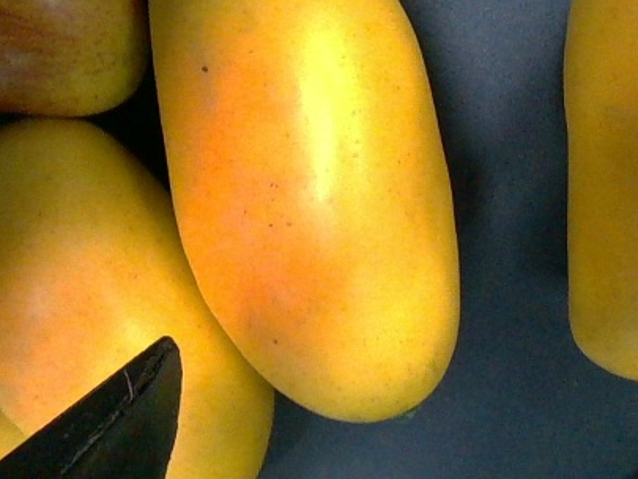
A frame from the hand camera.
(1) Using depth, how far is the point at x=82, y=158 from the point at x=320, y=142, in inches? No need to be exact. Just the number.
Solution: 3
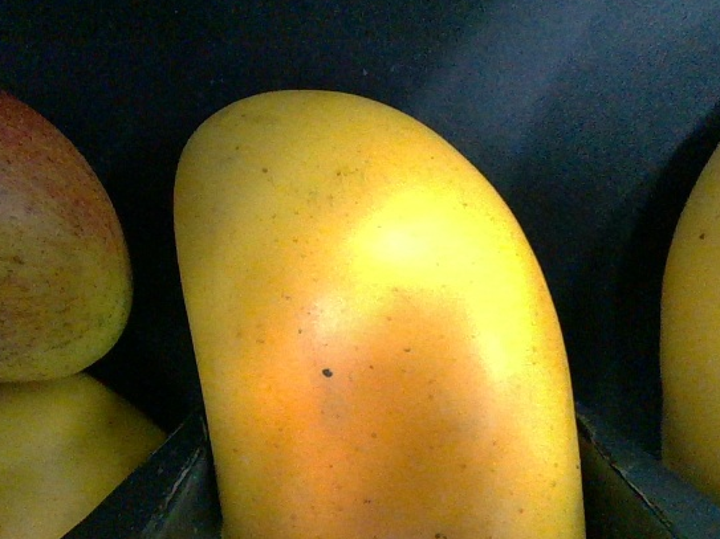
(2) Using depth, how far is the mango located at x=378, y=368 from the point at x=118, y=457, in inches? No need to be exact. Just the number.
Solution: 3
